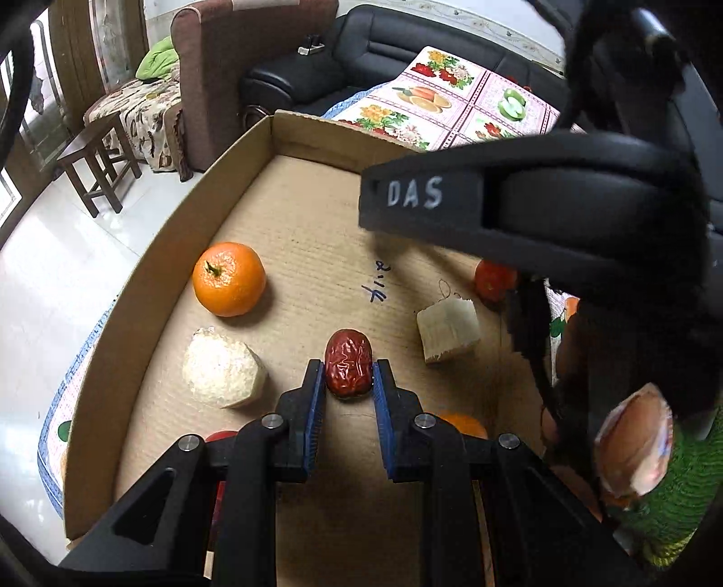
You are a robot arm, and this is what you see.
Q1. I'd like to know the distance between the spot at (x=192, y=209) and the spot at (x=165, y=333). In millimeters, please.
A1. roughly 67 mm

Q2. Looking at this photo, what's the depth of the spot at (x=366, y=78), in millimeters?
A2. roughly 1045 mm

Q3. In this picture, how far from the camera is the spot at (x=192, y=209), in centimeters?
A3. roughly 12.9 cm

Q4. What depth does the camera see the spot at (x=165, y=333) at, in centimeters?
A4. roughly 12.3 cm

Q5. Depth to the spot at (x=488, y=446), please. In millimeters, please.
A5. roughly 67 mm

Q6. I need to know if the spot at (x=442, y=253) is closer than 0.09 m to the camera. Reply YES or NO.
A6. NO

